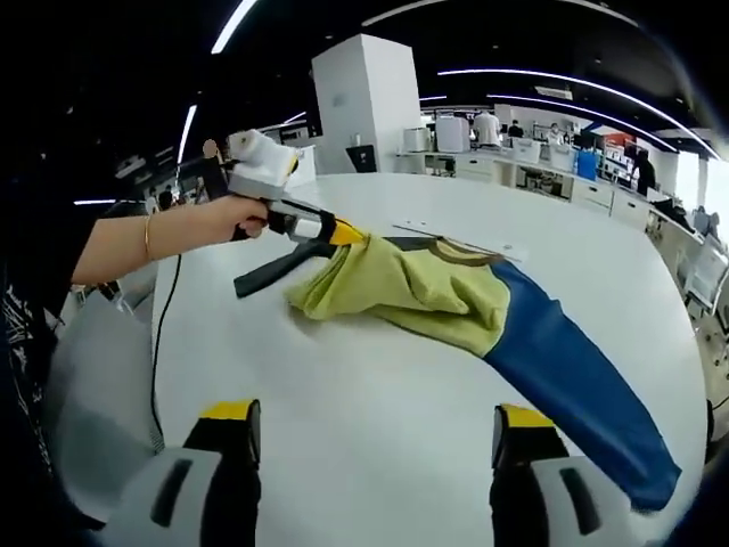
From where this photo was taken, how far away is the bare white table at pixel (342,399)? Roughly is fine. approximately 21 cm
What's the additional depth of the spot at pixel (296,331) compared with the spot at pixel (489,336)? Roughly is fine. approximately 6 cm
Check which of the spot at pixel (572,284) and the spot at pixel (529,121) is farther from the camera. the spot at pixel (529,121)
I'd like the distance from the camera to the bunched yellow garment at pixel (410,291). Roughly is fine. approximately 27 cm
